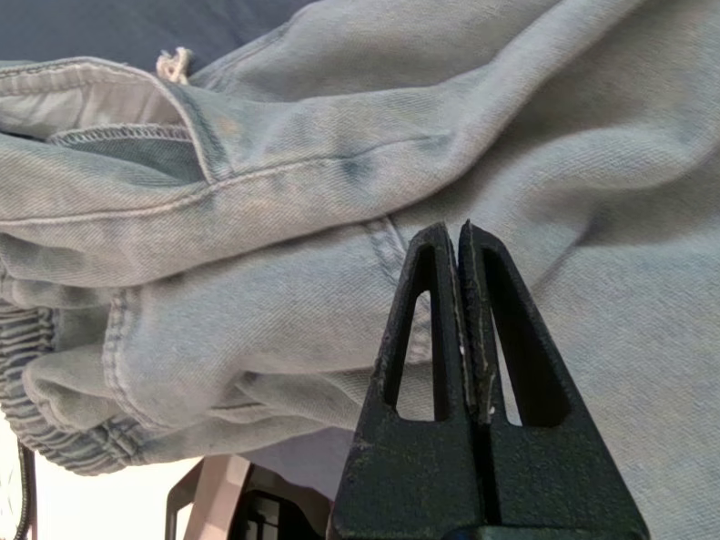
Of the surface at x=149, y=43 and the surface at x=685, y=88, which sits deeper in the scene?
the surface at x=149, y=43
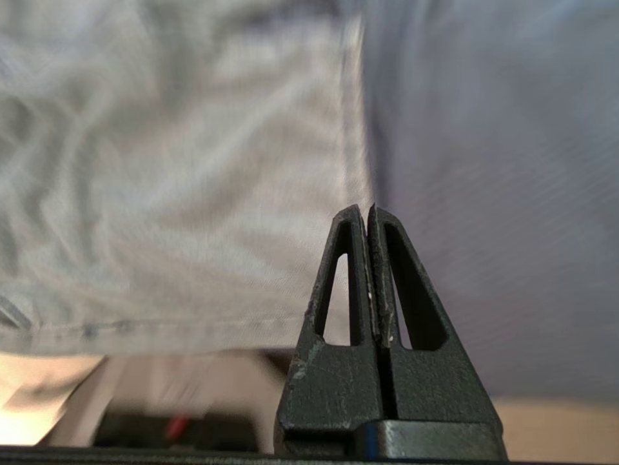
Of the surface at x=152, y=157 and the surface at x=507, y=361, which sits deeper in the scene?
the surface at x=152, y=157
